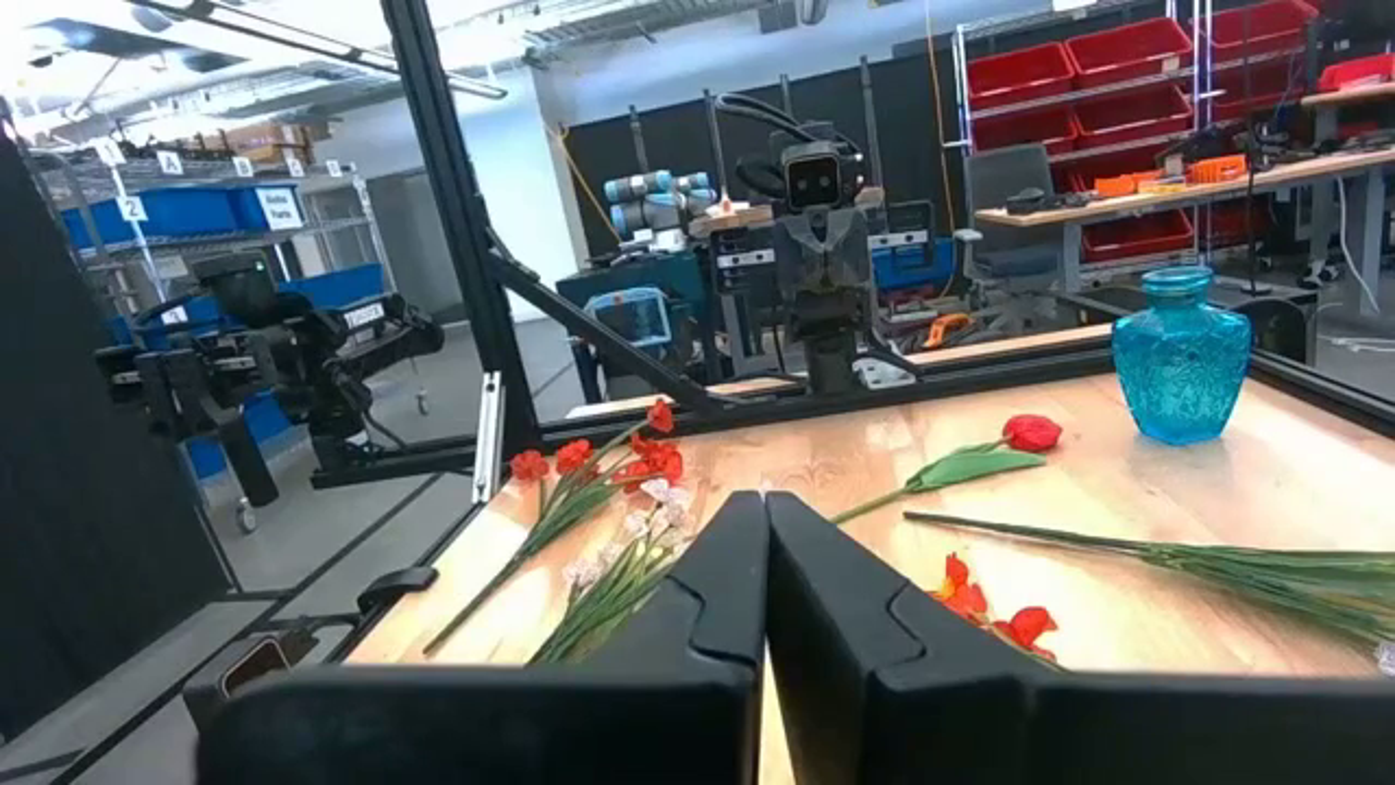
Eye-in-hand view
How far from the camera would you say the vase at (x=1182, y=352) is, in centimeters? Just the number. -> 50.5
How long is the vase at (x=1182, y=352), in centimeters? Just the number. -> 13.4
